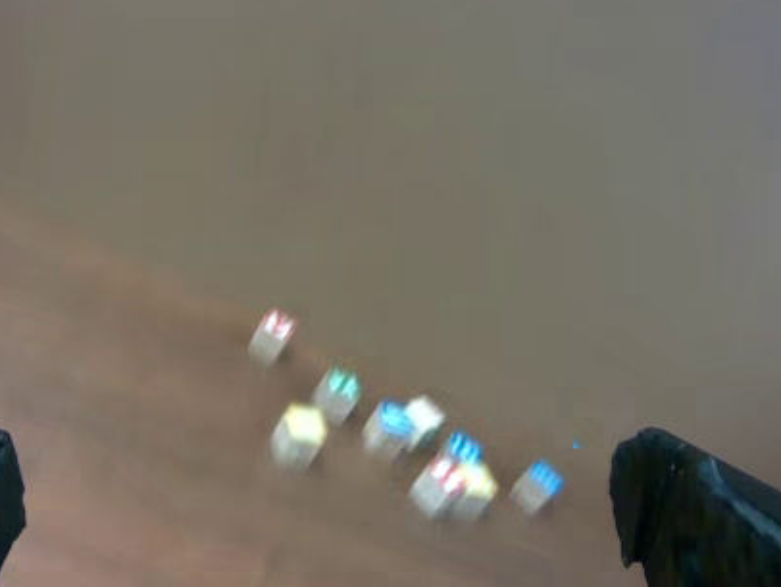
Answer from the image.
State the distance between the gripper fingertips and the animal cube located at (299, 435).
415 millimeters from the fingertips.
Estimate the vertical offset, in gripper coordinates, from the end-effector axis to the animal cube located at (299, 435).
Move 282 millimeters down.
